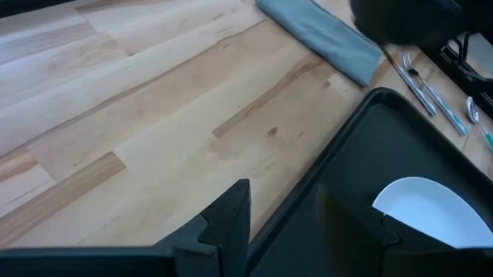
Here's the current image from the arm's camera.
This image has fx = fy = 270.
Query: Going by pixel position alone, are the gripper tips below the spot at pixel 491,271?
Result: no
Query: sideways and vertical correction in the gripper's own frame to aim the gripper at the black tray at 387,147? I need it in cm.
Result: right: 19.1 centimeters; down: 9.3 centimeters
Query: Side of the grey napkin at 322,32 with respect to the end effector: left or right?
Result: right
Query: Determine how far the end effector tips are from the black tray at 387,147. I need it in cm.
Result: 36.9 centimeters
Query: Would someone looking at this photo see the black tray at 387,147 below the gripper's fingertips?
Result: no
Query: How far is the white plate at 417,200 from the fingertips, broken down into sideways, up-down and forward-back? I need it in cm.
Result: right: 21.6 centimeters; down: 15.2 centimeters; forward: 23.9 centimeters
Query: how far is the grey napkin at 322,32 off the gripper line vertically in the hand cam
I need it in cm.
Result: up: 8.1 centimeters
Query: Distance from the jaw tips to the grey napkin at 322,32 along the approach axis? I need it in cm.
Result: 42.7 centimeters
